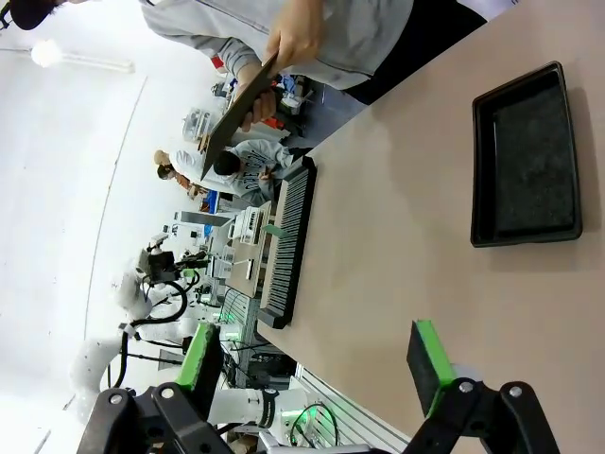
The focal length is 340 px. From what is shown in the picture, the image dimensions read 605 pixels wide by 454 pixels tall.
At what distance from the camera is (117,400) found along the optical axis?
8.4 cm

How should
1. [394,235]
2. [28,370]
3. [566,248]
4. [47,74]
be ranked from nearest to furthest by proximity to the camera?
[566,248] → [394,235] → [28,370] → [47,74]

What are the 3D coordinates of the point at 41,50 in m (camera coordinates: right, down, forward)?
(-3.194, -2.229, 2.760)

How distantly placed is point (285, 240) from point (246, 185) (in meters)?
1.860

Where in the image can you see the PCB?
(274, 230)

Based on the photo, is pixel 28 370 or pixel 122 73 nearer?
pixel 28 370

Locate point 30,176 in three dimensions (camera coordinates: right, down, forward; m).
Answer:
(-4.371, -0.927, 4.107)

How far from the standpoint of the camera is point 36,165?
4.161m

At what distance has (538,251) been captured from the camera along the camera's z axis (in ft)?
0.939

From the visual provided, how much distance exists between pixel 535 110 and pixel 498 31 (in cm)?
16.6

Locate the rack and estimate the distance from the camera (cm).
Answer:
(288, 241), 96.7 cm

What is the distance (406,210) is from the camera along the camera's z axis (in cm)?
52.0

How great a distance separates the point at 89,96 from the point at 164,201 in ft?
7.797

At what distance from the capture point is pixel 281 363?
2.547 metres

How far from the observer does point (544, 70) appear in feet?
0.876

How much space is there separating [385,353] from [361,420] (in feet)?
1.215

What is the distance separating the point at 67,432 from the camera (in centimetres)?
291.3

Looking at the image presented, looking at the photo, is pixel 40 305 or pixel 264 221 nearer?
pixel 264 221

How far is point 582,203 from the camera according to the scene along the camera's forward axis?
24.2 centimetres
